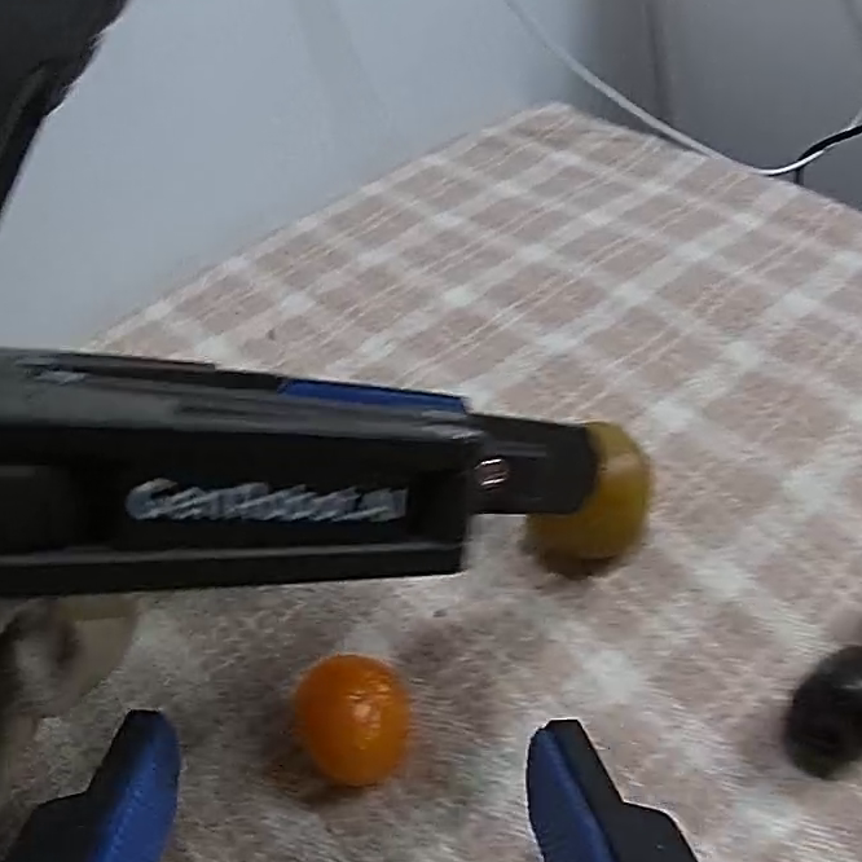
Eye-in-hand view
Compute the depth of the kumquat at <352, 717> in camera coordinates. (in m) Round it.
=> Looks like 0.16 meters.
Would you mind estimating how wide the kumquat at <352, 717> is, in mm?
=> Maybe 25 millimeters.
